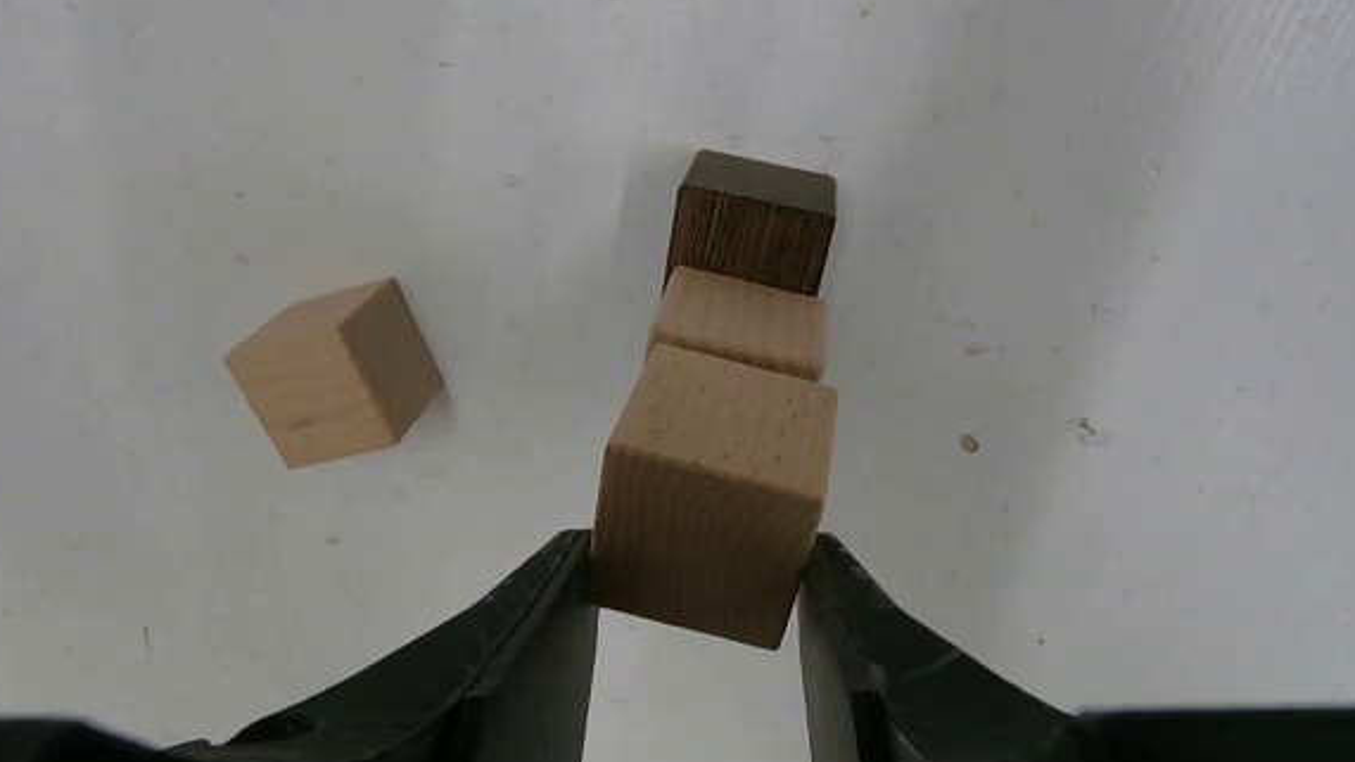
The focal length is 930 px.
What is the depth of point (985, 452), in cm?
22.4
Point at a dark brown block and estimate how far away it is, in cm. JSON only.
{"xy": [753, 221], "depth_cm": 17.1}
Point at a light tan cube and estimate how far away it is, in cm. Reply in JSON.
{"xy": [717, 490], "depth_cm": 12.1}
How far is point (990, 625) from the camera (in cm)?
25.1
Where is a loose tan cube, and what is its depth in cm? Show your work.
Location: (335, 373)
Edges: (259, 416), (423, 335)
Size in pixels = sqrt((423 - 259)^2 + (416 - 335)^2) = 183 px
Actual size ≈ 4.0 cm
Depth = focal length * actual size / size in pixels = 930 * 4.0 / 183 = 20.3 cm
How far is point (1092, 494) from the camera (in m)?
0.227
